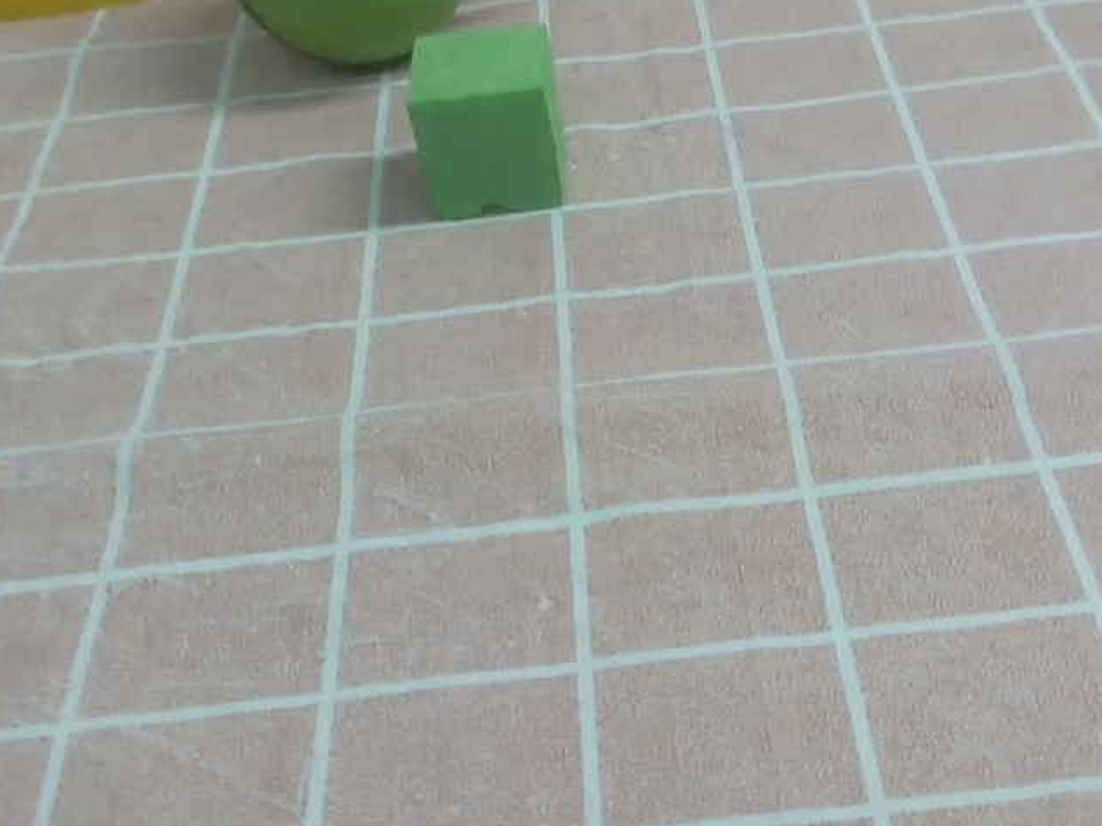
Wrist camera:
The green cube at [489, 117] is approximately 4 centimeters in width.
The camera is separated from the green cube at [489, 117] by 39 centimeters.
